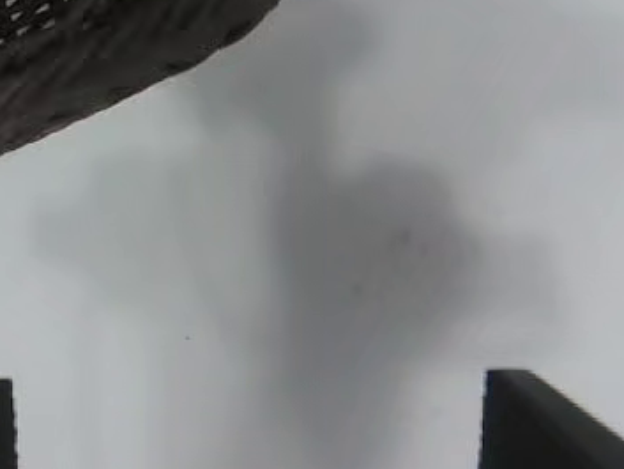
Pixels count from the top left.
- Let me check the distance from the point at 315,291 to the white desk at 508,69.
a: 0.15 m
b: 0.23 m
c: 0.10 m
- c
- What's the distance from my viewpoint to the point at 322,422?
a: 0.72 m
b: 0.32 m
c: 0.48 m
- b
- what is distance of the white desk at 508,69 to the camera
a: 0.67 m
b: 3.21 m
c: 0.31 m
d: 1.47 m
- c
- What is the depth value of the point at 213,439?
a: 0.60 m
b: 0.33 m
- b
